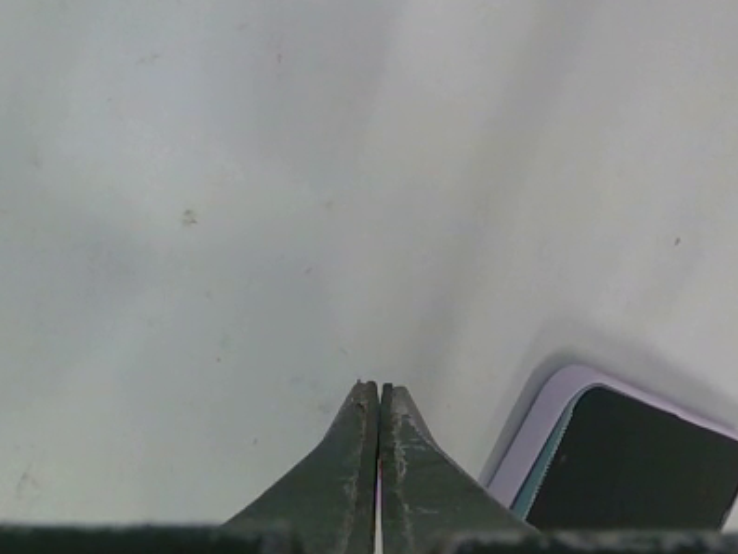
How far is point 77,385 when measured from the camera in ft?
0.543

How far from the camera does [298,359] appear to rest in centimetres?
19.3

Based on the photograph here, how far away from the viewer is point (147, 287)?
167mm

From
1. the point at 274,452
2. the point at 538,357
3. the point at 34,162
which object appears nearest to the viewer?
the point at 34,162

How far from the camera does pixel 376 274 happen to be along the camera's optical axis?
198 millimetres

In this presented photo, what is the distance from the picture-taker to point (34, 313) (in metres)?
0.156

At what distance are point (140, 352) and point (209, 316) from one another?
1.8 centimetres

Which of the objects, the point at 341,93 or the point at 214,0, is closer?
the point at 214,0

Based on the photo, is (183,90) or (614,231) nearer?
(183,90)

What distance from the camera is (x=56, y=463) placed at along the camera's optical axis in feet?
0.552

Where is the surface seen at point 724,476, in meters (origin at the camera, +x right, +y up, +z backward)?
(0.156, -0.088, -0.309)

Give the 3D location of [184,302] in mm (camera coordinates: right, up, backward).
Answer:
(-43, -6, -173)

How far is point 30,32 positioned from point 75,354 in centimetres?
6.7

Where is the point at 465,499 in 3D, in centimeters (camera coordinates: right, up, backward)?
(1.2, -2.7, -8.5)

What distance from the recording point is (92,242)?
15.8cm

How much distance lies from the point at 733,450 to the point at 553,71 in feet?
0.643

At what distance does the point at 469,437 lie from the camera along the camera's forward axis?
0.234 meters

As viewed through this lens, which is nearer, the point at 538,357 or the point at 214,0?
the point at 214,0

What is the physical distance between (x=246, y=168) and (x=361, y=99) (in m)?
0.034

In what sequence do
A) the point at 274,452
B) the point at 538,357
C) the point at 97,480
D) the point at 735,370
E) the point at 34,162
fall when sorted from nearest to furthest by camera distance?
the point at 34,162
the point at 97,480
the point at 274,452
the point at 538,357
the point at 735,370

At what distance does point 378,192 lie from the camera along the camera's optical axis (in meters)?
0.191

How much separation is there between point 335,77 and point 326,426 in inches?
3.71

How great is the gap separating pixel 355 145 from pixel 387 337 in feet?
0.181
